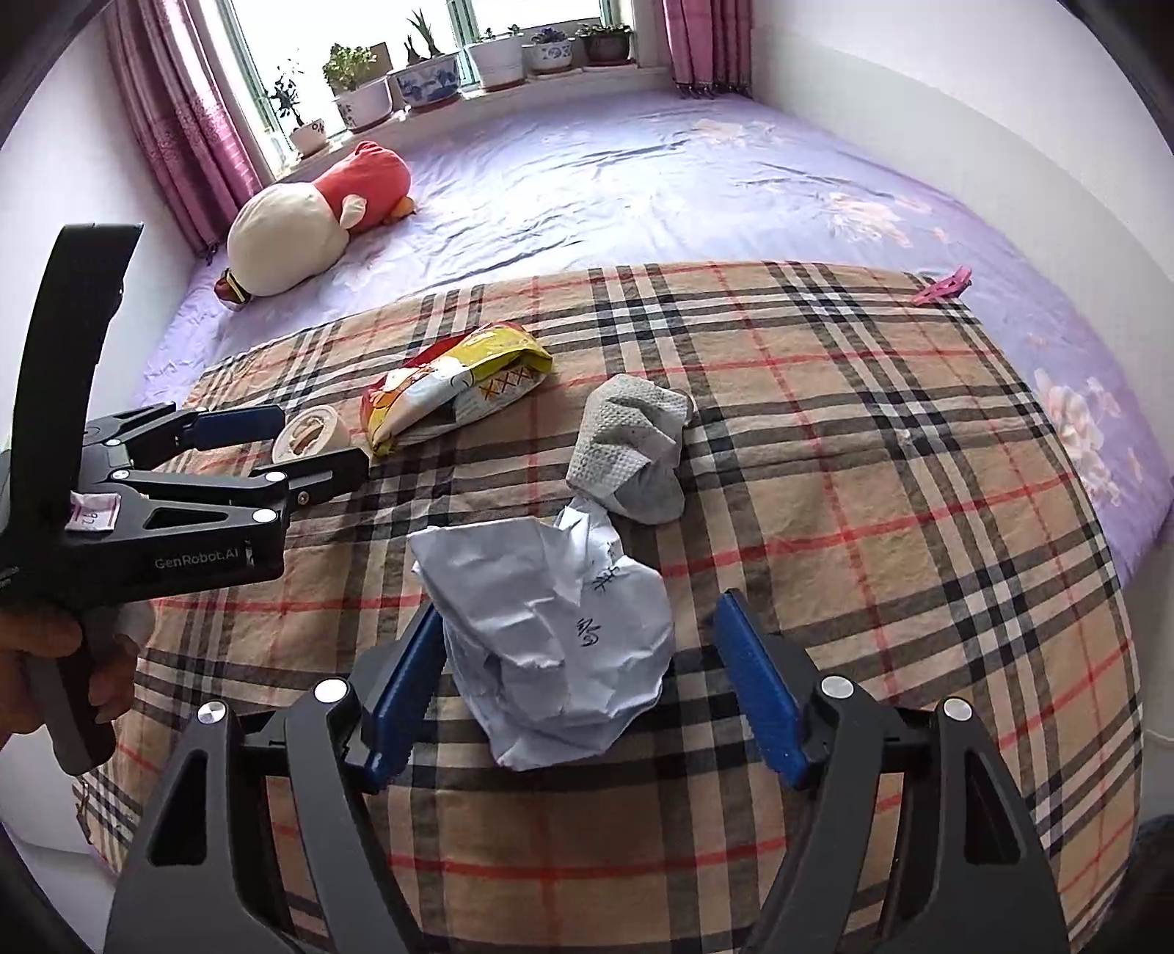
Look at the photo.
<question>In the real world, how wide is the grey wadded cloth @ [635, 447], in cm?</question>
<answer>About 3.3 cm.</answer>
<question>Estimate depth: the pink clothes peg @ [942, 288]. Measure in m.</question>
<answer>About 0.205 m.</answer>
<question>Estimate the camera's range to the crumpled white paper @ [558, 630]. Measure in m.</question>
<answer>About 0.093 m.</answer>
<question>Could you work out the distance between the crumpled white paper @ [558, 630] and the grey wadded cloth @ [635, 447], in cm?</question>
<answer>About 6.4 cm.</answer>
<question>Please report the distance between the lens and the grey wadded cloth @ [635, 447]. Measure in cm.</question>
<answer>About 13.7 cm.</answer>
